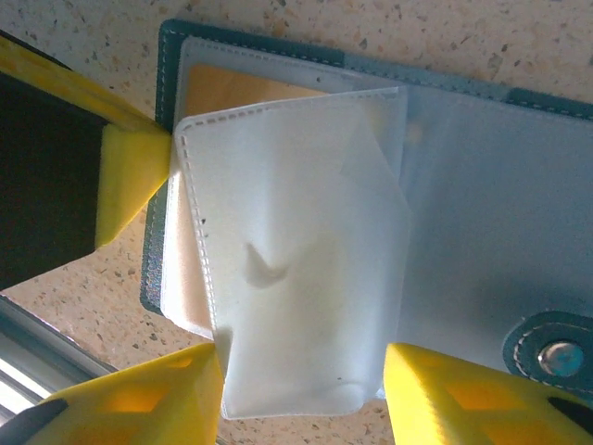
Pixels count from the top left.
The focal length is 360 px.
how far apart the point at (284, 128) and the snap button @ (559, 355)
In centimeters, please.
Around 9.6 centimeters.

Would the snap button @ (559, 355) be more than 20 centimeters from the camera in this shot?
No.

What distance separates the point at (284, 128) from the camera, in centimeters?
Around 9.5 centimeters.

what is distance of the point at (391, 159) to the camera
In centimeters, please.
Around 9.9 centimeters.

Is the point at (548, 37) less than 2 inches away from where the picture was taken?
No.

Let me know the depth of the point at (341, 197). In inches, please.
Around 3.9 inches.

